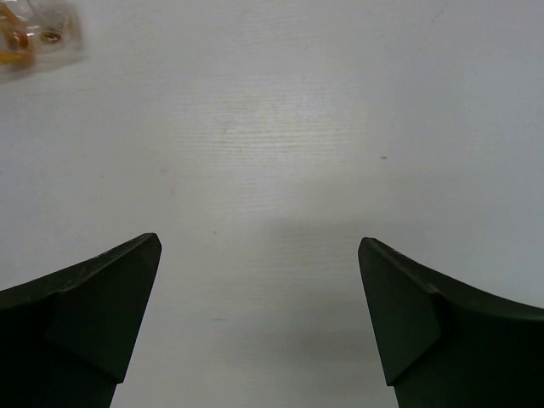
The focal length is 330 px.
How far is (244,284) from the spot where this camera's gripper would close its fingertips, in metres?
0.168

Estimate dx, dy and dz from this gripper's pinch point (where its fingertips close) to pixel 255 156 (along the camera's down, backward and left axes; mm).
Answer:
(-65, -158, 9)

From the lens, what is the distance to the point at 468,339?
66 mm

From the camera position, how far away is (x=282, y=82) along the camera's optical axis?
30.4 centimetres

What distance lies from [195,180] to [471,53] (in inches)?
10.51

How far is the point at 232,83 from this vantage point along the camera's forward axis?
31.1 centimetres

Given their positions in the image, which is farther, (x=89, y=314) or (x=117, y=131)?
(x=117, y=131)

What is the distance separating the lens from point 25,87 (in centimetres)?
34.5

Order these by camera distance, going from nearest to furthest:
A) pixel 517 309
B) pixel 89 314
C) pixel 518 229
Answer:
pixel 517 309
pixel 89 314
pixel 518 229

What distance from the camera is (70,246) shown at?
335 millimetres

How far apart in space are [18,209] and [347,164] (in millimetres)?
339

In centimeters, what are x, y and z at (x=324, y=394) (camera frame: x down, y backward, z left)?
(16.7, -29.6, -4.7)

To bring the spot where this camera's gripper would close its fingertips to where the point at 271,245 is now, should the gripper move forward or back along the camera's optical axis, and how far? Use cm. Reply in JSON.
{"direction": "forward", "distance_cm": 15.5}

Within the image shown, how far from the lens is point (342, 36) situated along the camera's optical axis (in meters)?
0.296

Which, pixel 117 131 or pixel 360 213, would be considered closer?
pixel 360 213

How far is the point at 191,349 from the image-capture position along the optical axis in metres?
0.315

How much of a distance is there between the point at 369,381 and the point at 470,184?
0.626 feet

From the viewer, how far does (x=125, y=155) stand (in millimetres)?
327

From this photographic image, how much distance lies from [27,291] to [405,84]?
0.300 m

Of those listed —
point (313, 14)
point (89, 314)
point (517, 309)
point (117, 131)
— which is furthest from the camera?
point (117, 131)

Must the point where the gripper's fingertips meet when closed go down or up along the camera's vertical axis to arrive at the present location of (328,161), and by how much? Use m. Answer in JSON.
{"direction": "up", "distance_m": 0.059}

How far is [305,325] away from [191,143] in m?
0.200

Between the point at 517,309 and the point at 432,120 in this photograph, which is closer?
the point at 517,309

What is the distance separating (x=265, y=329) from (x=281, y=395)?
0.062 m

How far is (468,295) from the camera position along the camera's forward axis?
8.2 cm

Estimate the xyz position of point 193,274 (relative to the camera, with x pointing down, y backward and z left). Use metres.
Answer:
(0.062, -0.315, 0.075)

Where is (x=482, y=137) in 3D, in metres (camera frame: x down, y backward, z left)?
(-0.061, -0.278, -0.177)
